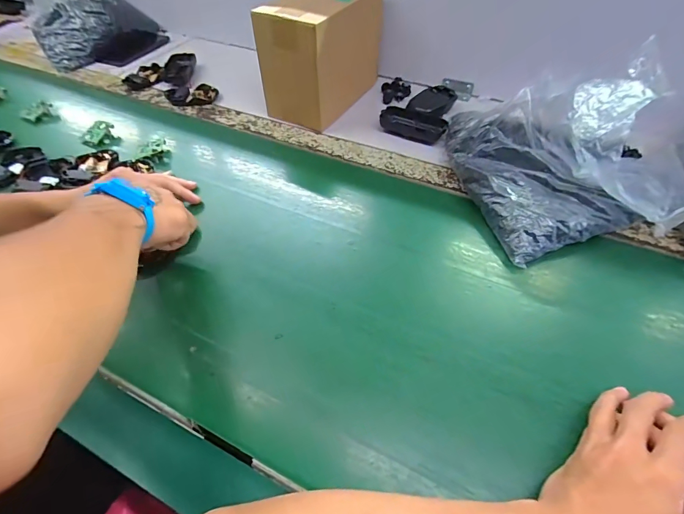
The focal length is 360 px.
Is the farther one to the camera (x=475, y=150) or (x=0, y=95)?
(x=0, y=95)

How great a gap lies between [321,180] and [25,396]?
0.438 metres

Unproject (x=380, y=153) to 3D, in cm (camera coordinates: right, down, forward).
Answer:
(6.1, -16.4, 57.0)

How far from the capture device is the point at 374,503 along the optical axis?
0.805 feet

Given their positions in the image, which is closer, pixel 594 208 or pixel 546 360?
pixel 546 360

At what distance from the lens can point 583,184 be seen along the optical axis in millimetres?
435

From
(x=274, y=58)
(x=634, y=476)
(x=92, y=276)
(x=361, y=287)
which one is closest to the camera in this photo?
(x=92, y=276)

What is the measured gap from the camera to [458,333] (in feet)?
1.238

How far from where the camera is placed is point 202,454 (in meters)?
0.310

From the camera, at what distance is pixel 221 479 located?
29.5cm

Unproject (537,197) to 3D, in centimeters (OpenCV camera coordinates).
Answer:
(23.8, -7.2, 43.3)

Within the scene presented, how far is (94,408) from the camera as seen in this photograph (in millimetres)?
332

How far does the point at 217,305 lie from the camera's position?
1.341ft

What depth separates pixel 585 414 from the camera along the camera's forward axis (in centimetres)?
31.7

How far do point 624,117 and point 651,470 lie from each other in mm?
321

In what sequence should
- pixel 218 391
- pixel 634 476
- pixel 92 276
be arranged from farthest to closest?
1. pixel 218 391
2. pixel 634 476
3. pixel 92 276

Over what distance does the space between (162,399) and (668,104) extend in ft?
2.380

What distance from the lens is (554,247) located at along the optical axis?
0.423 meters

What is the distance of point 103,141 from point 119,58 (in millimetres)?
342

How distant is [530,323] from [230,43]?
36.08 inches

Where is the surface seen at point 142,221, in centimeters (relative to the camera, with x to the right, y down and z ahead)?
(-17.6, -3.2, 31.8)

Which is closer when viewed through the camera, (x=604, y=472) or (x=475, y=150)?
(x=604, y=472)

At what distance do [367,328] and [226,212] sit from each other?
26.5 centimetres
